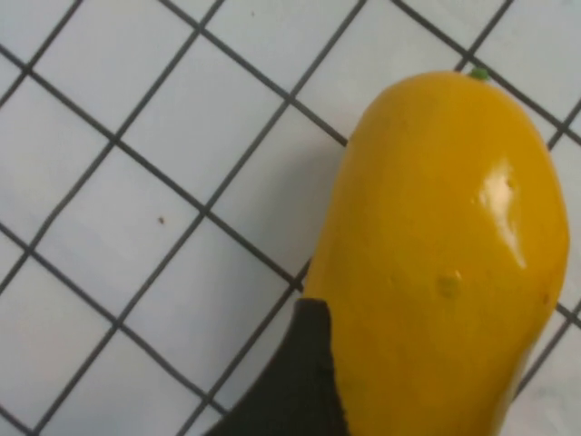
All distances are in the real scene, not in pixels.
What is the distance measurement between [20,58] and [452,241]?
0.510 ft

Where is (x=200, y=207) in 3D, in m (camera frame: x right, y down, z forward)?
(-0.029, -0.008, 0.184)

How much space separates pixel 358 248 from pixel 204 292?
0.07 m

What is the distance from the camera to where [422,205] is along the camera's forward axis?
0.399 feet

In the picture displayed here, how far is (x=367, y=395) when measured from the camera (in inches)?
4.89

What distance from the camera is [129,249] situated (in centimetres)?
18.3

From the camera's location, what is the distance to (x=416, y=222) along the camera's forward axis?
0.12 metres

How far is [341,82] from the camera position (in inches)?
7.21

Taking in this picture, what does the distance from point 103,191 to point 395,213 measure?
105 millimetres

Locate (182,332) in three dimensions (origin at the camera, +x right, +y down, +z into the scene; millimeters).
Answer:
(-34, 34, 182)

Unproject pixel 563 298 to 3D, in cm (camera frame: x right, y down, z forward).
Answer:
(8.9, 2.2, 17.9)

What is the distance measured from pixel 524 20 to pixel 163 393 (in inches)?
6.67

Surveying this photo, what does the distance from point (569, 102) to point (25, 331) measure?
193 millimetres

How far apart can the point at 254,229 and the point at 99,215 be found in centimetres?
5.2

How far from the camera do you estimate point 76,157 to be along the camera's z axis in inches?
7.31

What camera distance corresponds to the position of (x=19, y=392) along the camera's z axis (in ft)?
0.60

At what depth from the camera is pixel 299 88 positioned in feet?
0.60

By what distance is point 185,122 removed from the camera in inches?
7.27
